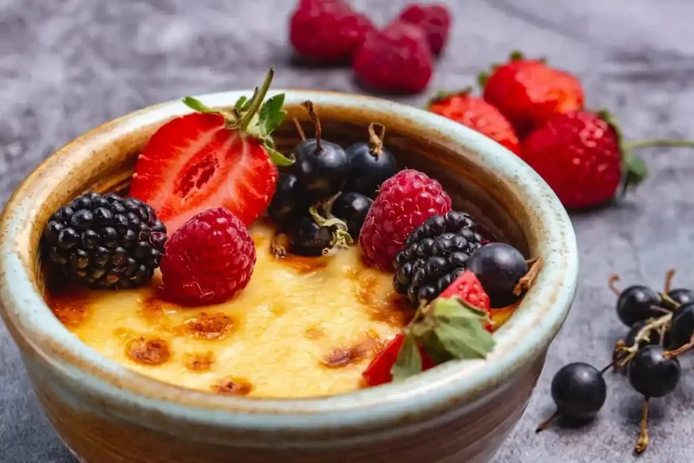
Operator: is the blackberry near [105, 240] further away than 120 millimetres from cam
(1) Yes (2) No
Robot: (1)
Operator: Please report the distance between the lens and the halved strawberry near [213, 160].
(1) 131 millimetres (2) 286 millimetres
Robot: (2)
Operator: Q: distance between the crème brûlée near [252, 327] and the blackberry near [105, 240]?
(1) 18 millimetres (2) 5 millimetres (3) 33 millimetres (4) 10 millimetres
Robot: (3)
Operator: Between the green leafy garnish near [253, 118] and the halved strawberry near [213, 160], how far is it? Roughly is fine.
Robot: 12 millimetres
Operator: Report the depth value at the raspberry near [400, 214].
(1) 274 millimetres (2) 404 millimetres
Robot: (1)
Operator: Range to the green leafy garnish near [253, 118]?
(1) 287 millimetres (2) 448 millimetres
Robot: (1)
